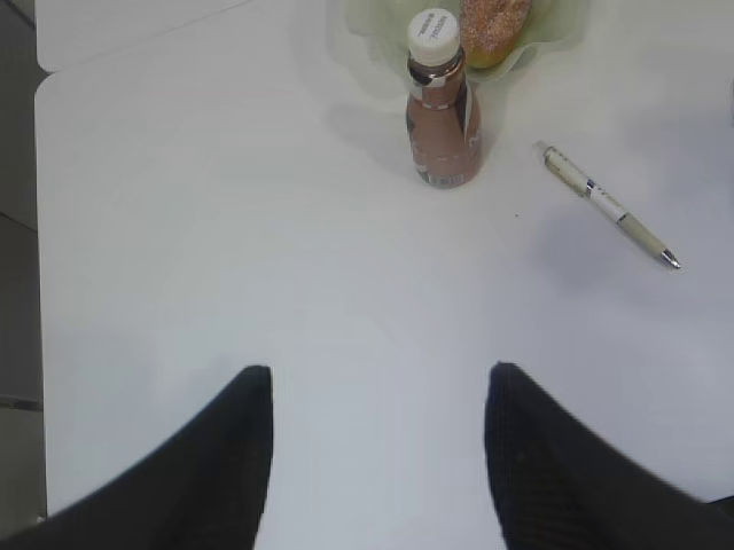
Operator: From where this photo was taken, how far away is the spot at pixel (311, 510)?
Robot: I'd say 16.6 inches.
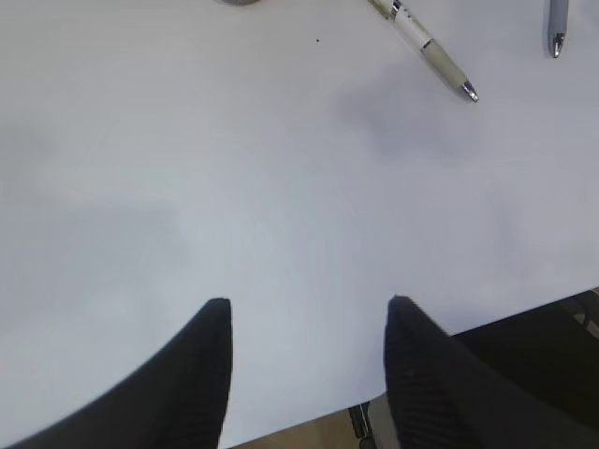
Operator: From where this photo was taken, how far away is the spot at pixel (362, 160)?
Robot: I'd say 13.3 inches.
